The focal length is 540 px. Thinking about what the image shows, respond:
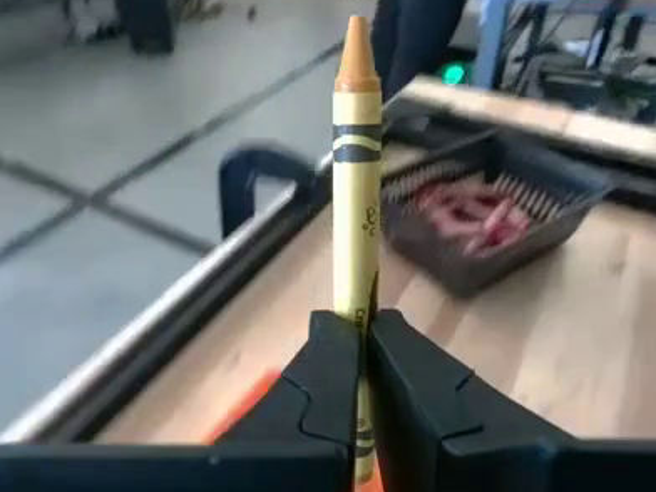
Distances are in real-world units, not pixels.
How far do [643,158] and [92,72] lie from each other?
3134mm

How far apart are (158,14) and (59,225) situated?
1.87 meters

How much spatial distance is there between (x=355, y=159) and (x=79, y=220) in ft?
6.67

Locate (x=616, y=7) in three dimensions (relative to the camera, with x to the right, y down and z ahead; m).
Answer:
(0.659, -0.545, 1.246)

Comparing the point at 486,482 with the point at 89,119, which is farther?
the point at 89,119

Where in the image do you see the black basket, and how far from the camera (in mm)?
(492, 211), 428 mm

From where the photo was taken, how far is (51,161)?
7.366ft

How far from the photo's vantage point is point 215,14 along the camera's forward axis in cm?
392.3

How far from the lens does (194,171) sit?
86.89 inches

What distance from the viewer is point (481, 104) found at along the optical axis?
624mm

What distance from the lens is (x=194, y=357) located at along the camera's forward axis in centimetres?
33.1

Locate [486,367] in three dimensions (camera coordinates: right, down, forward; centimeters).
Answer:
(9.7, 7.4, 33.5)

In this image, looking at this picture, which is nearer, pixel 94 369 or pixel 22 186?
pixel 94 369

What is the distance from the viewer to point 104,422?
28.9 cm

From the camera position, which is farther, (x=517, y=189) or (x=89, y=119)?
(x=89, y=119)

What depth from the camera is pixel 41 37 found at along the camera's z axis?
3446 millimetres

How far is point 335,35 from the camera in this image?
3.63 meters

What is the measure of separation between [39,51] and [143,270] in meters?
2.33
